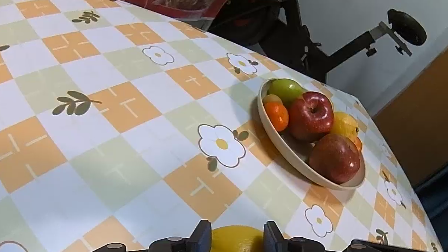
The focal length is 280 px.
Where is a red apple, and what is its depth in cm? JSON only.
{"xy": [310, 110], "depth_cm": 32.8}
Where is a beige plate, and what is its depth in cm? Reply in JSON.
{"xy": [284, 145], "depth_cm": 30.2}
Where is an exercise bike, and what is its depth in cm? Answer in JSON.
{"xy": [249, 21], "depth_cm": 127.5}
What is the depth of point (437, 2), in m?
0.95
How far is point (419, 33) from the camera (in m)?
0.85
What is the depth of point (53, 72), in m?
0.21
